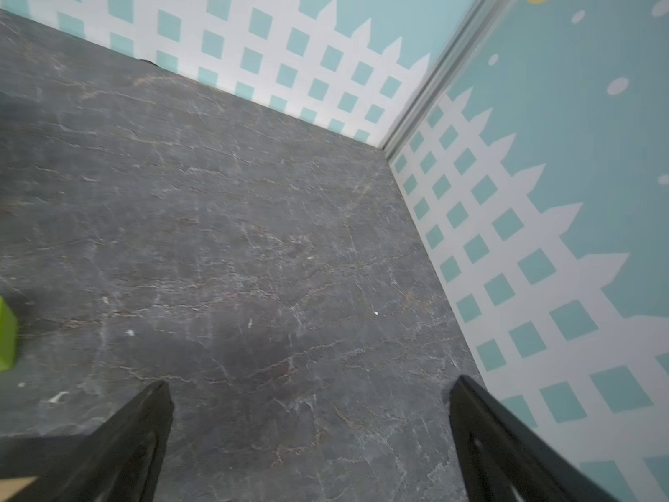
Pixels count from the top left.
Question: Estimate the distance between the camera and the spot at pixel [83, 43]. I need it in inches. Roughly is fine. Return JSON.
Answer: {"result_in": 13}

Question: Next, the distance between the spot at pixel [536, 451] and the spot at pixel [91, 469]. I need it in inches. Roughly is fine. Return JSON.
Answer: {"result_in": 4}

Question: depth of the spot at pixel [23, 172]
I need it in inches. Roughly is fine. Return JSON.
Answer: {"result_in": 8}

